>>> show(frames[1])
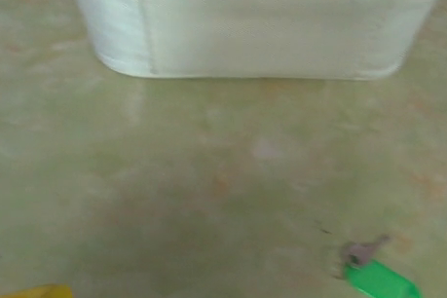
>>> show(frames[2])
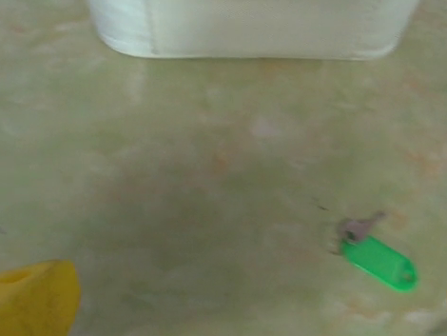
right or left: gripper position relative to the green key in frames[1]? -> Left.
